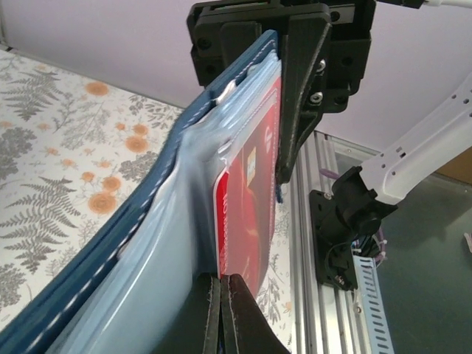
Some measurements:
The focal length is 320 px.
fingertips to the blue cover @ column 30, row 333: 0.054 metres
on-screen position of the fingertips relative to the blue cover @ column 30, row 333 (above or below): above
